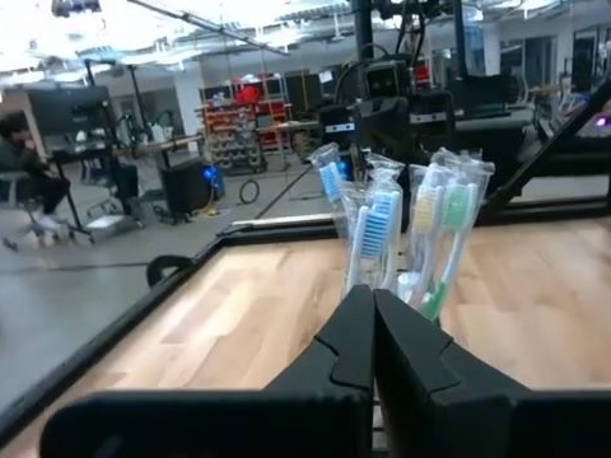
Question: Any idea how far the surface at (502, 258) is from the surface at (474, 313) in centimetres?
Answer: 17.4

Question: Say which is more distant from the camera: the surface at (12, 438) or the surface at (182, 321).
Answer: surface at (182, 321)

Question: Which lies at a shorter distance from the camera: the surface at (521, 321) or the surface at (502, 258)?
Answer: surface at (521, 321)

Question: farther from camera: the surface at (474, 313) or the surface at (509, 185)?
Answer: surface at (509, 185)

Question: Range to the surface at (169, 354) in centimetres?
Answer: 51.6

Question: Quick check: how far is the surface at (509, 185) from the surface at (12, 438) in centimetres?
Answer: 79.3

